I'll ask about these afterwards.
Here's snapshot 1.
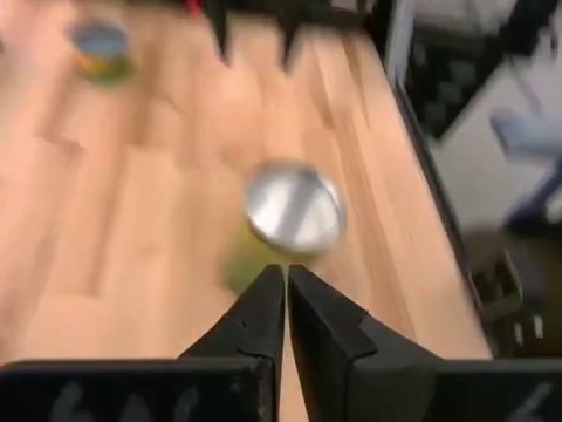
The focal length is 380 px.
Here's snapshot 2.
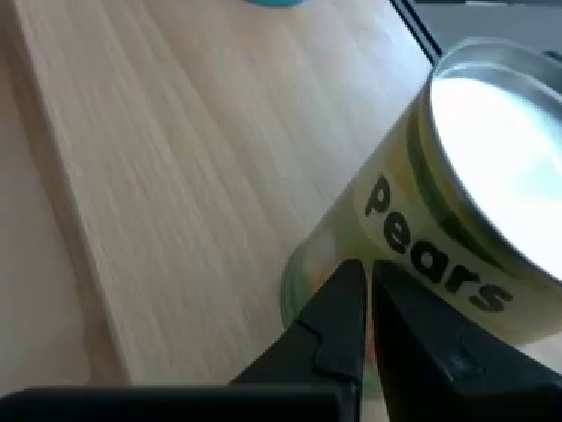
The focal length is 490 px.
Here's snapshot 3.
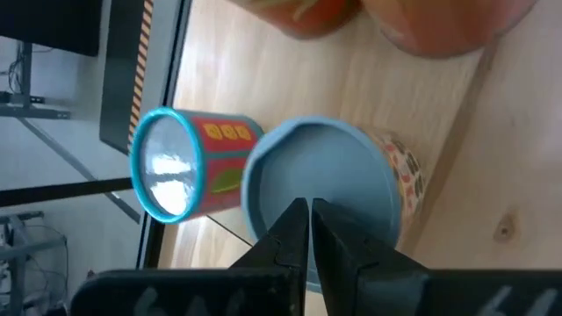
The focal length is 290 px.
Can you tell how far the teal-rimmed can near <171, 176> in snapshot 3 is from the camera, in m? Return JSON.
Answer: {"estimate_m": 0.149}
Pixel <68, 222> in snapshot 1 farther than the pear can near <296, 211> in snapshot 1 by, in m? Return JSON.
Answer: {"estimate_m": 0.060}
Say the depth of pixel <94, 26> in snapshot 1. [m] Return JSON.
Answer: {"estimate_m": 0.409}
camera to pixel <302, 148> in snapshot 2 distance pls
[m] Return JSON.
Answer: {"estimate_m": 0.207}
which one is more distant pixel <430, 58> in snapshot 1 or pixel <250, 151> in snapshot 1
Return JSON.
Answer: {"estimate": "pixel <430, 58> in snapshot 1"}
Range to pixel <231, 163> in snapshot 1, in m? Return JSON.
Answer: {"estimate_m": 0.381}
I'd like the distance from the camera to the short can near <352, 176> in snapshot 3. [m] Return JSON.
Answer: {"estimate_m": 0.097}
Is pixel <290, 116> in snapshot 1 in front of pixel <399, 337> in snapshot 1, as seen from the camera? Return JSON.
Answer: {"estimate": false}
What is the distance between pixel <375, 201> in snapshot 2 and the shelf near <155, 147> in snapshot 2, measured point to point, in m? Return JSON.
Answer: {"estimate_m": 0.104}
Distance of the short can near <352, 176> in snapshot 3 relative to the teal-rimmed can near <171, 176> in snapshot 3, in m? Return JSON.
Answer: {"estimate_m": 0.098}
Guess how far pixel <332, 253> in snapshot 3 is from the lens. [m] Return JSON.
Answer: {"estimate_m": 0.074}
